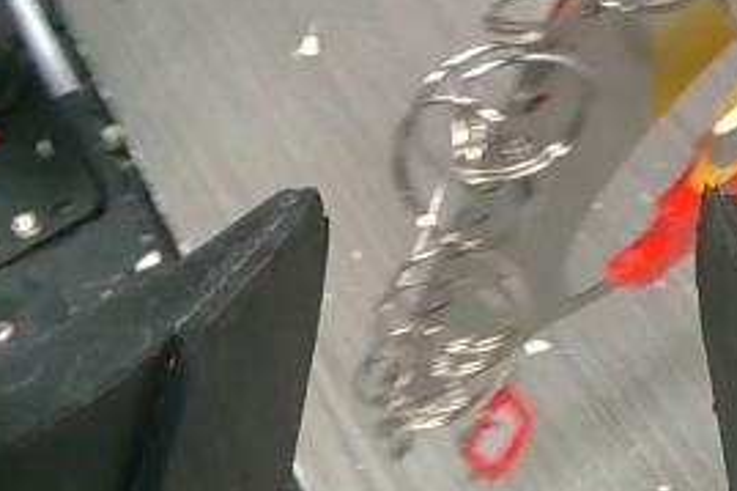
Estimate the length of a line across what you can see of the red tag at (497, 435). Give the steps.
Physical span ≈ 3.6 cm
Endpoints: (479, 472), (518, 393)
Apparent span = √((518 − 479)² + (472 − 393)²) = 88 px
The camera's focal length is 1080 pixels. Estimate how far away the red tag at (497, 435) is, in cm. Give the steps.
Distance = focal length × physical span / apparent span = 1080 × 3.6 / 88 = 44.2 cm
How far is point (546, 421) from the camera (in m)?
0.460
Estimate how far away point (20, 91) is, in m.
0.530
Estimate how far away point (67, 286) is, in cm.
49.4
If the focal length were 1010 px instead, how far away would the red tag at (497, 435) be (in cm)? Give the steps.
Distance = focal length × physical span / apparent span = 1010 × 3.6 / 88 = 41.3 cm
